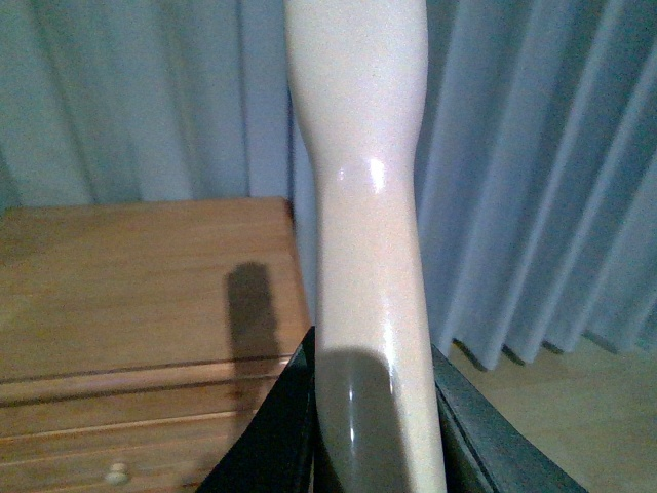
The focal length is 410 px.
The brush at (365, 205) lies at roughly 3.4 in from the camera.
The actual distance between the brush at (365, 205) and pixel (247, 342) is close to 15.2 in.
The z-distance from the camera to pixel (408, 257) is 3.3 in.
